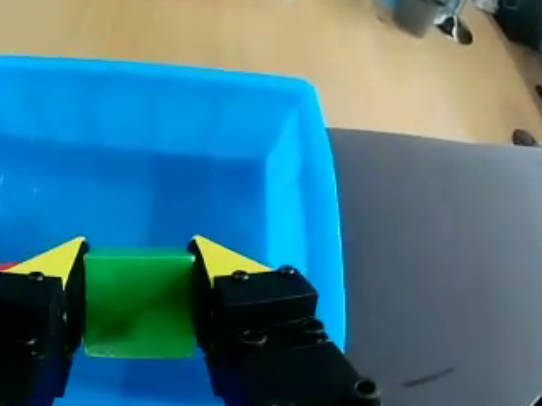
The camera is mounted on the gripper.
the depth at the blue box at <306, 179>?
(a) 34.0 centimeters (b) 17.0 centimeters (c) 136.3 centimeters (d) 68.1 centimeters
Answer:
(b)
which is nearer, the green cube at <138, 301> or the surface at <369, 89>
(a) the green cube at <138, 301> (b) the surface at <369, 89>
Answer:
(a)
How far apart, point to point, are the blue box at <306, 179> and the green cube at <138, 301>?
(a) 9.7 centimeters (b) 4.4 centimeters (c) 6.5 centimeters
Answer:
(a)
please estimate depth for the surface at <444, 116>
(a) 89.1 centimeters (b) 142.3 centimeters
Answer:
(b)
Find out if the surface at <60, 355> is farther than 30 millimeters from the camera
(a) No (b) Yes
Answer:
(b)
